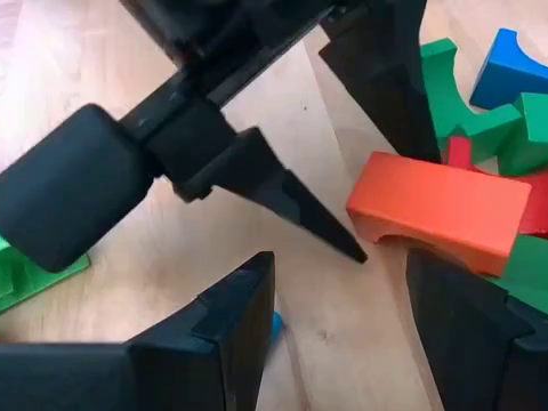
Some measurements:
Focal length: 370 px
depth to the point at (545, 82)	167 millimeters
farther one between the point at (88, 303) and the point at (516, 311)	the point at (88, 303)
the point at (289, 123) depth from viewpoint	203 millimeters
